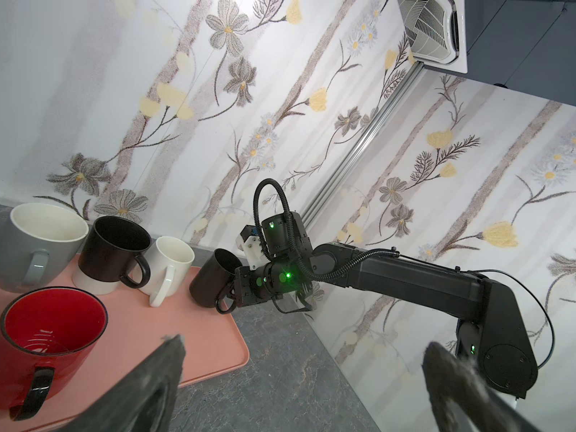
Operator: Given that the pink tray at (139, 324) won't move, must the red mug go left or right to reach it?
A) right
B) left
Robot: A)
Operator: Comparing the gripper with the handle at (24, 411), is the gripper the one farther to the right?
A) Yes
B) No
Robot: A)
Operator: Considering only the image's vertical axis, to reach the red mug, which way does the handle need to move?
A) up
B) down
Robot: A)
